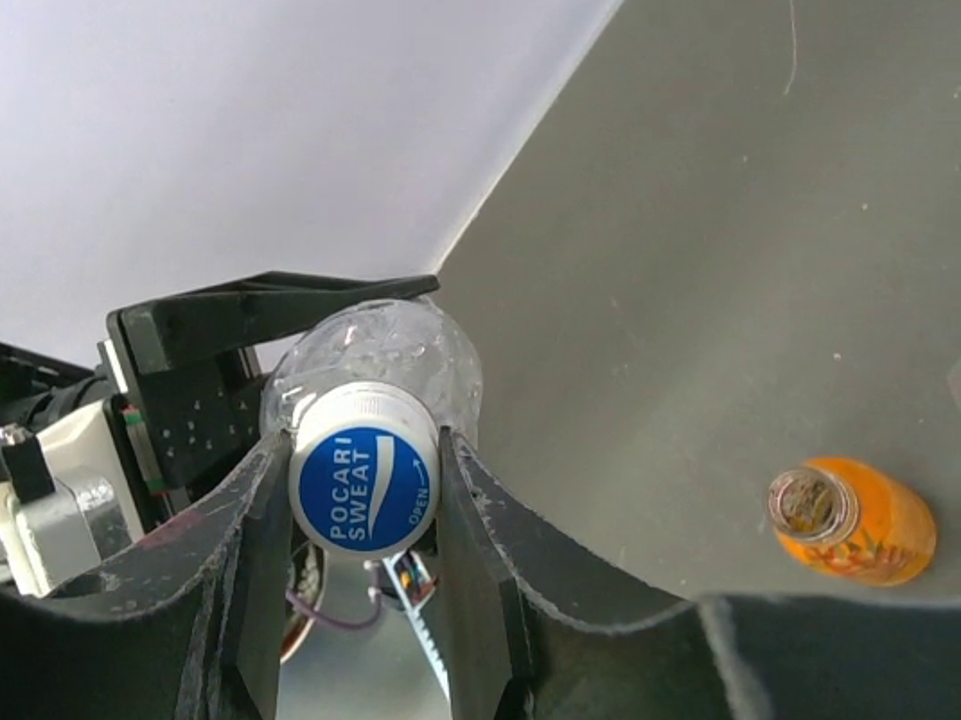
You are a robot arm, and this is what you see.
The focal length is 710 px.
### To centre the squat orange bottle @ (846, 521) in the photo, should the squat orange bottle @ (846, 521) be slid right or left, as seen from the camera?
left

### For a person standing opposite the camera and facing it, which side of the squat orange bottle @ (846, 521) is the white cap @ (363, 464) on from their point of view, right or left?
right

